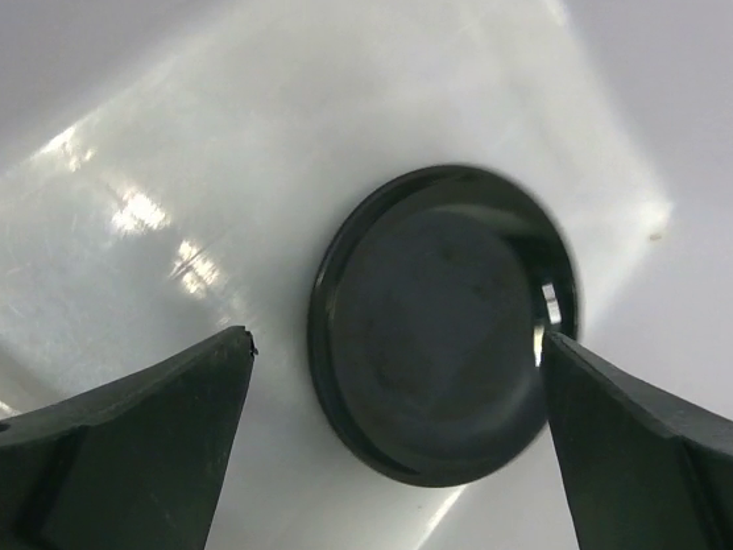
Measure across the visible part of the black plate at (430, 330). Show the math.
Actual span ≈ 14.6 cm
Edges: (388, 476), (491, 172)
Apparent span = √((491 − 388)² + (476 − 172)²) = 321 px
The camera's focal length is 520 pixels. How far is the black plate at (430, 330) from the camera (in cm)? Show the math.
Depth = focal length × actual span / apparent span = 520 × 14.6 / 321 = 23.7 cm
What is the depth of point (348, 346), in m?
0.22
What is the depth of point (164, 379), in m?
0.10
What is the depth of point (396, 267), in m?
0.23
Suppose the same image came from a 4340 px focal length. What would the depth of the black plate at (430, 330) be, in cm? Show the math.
Depth = focal length × actual span / apparent span = 4340 × 14.6 / 321 = 197.4 cm
